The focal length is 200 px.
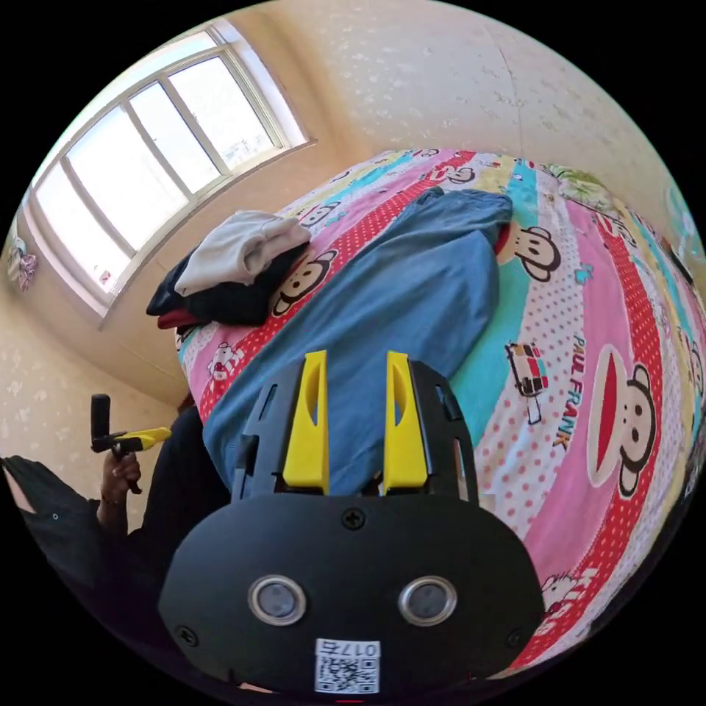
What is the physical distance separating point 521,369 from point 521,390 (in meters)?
0.027

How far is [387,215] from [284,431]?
1.766ft

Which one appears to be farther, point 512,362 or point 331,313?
point 331,313

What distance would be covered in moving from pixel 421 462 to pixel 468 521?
25mm

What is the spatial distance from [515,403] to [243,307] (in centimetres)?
46.5

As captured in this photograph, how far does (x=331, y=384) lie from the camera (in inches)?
9.91

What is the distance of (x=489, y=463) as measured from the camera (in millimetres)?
162

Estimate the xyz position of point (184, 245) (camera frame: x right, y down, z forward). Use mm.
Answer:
(-937, -650, 798)

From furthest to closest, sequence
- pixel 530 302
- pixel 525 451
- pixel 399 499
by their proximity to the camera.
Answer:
1. pixel 530 302
2. pixel 525 451
3. pixel 399 499

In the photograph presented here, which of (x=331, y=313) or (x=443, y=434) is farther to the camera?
(x=331, y=313)

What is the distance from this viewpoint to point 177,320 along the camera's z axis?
17.80 inches

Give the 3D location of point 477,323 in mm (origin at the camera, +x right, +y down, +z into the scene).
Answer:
(159, -48, 228)

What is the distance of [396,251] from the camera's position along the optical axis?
32.4 cm

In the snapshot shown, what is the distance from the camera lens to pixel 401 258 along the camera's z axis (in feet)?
1.037

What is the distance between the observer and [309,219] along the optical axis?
0.585 meters

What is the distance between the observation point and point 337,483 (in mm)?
190

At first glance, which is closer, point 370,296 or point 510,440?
point 510,440

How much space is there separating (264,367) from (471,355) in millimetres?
298

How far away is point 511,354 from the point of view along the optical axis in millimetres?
203

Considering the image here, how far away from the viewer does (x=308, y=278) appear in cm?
39.8

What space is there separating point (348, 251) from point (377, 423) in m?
0.356

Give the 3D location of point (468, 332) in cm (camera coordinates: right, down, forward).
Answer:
(14.4, -3.7, 22.7)

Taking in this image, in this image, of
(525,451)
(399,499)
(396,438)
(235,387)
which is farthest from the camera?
(235,387)
